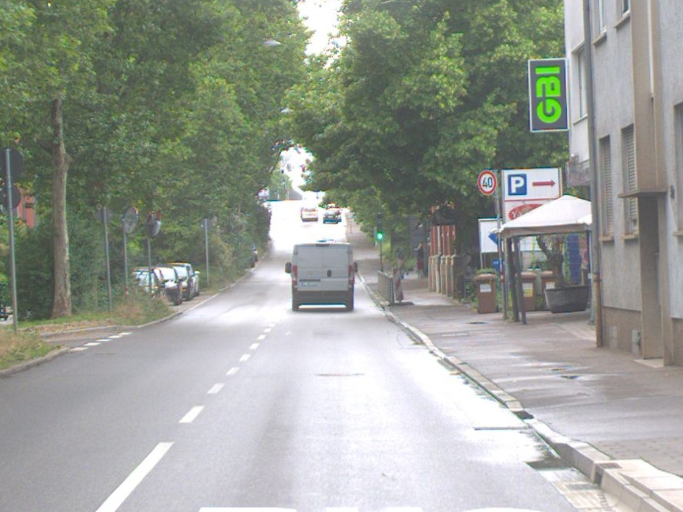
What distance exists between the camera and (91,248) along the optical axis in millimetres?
68989

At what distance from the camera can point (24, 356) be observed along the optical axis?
131 ft

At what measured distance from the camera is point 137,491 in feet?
58.7

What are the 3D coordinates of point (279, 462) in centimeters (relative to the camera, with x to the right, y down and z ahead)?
(-47, 154, 2029)

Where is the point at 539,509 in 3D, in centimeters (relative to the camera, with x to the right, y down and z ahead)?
(123, 157, 1683)

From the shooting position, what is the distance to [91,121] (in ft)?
245

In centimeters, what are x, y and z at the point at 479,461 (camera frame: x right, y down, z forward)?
(105, 156, 2054)

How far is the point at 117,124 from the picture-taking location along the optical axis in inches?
2965

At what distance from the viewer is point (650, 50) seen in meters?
38.5

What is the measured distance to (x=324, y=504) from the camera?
17.4 metres

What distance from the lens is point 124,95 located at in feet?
231

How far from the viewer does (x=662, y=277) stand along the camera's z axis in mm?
37679
